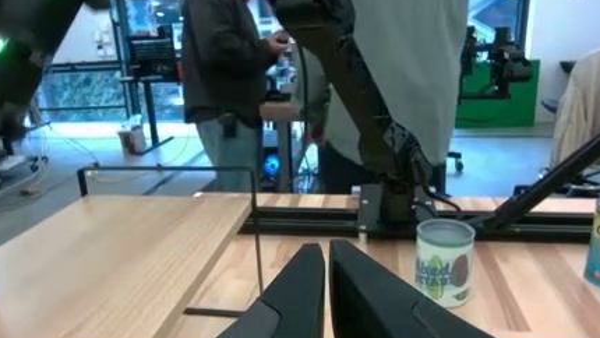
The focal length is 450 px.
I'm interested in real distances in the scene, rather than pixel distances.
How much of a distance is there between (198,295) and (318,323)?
529 millimetres

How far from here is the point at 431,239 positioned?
0.514 metres

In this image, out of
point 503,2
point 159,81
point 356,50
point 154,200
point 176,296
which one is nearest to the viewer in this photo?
point 176,296

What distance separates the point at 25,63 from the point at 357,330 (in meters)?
0.305

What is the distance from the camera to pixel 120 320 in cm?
27.4

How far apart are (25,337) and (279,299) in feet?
0.851

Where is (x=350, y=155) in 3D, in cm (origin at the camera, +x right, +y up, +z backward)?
(11.2, 2.9, -101.6)

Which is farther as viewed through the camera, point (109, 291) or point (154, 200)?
point (154, 200)

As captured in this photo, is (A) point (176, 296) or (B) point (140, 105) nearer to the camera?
(A) point (176, 296)

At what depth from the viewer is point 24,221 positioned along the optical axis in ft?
9.056

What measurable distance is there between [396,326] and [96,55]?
4.466 metres

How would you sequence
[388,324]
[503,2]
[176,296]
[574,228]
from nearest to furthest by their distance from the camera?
1. [388,324]
2. [176,296]
3. [574,228]
4. [503,2]

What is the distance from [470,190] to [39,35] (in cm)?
288.3

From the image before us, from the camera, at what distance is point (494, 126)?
13.083 ft

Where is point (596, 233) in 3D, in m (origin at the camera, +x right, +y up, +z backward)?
(0.356, -0.079, -0.553)

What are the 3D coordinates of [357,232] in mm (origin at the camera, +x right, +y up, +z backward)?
(89, -99, -706)

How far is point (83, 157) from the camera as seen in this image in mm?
3931

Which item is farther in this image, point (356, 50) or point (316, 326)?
point (356, 50)

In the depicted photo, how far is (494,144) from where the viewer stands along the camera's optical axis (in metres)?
3.954

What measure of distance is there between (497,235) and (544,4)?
394.6cm

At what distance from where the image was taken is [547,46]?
155.10 inches

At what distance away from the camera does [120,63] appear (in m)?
3.975

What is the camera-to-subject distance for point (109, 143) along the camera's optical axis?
159.97 inches
